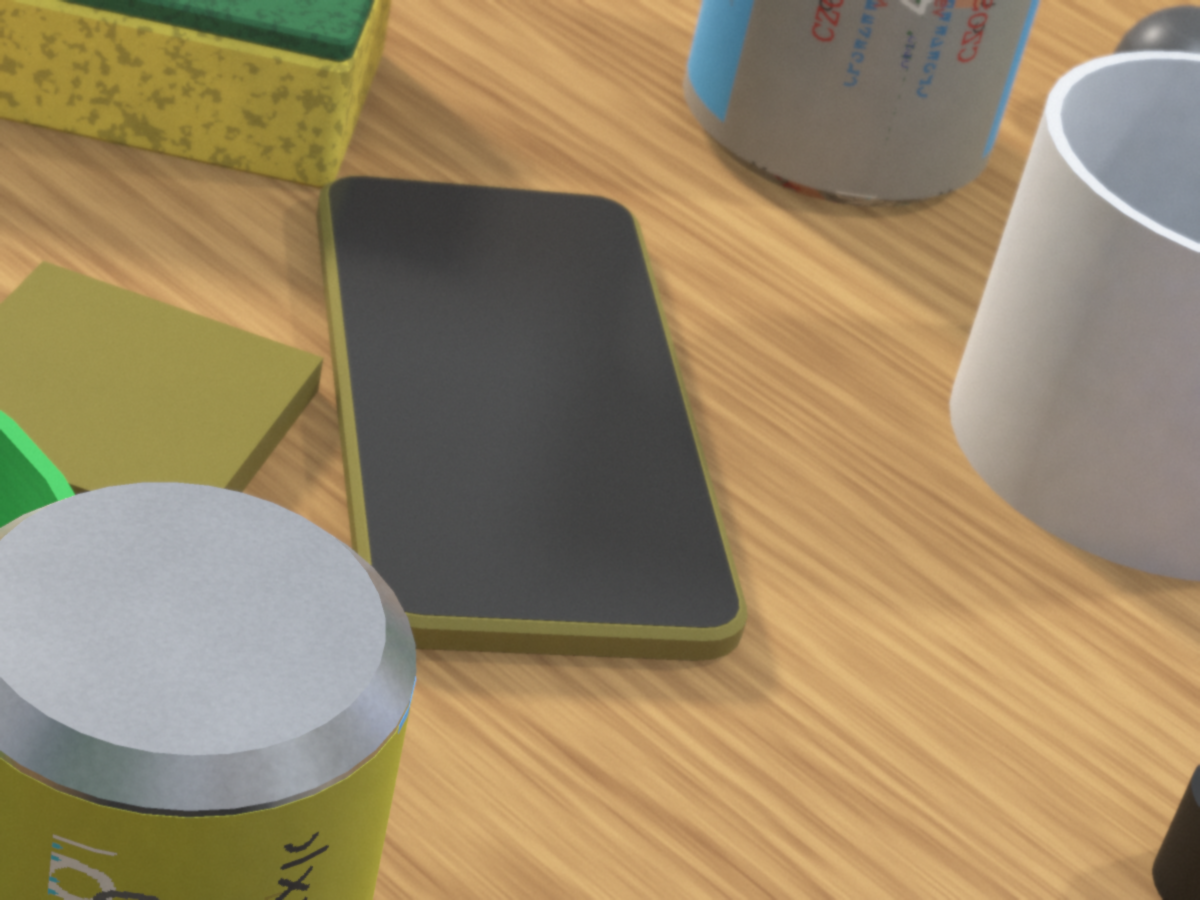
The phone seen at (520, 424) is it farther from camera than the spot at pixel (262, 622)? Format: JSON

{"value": true}

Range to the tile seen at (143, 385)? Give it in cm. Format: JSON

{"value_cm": 53.0}

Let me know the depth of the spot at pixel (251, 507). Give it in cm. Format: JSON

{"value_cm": 30.8}

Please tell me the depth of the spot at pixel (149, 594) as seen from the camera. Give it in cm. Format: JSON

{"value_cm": 29.3}

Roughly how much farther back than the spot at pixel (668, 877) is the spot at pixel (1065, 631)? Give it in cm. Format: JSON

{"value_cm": 7.6}

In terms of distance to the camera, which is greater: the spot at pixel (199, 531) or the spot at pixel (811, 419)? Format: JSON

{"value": "spot at pixel (811, 419)"}

